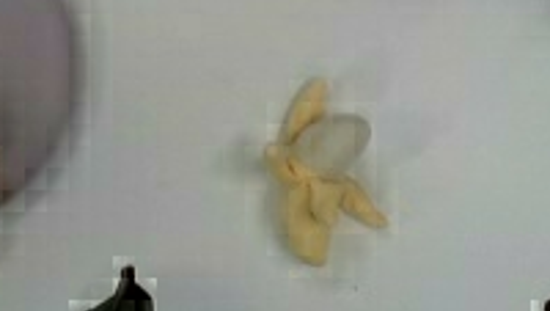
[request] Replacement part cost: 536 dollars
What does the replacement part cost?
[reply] The replacement part costs 536 dollars.
[request] Tell me the distance from the viewpoint to the banana at (320, 191). Answer in millimeters.
[reply] 555
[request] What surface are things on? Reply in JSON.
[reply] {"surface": "plain, light grey-white surface"}
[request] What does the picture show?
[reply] A yellow object shaped like a peeled banana, with a pale rounded part, lies on a plain light surface.
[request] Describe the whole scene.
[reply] A yellow object with several peel-like flaps and a pale rounded part lies near the middle of a light surface. Part of a rounded, purplish-grey object shows at the left edge. A dark pointed shape, possibly a gripper tip, pokes in at the bottom left.
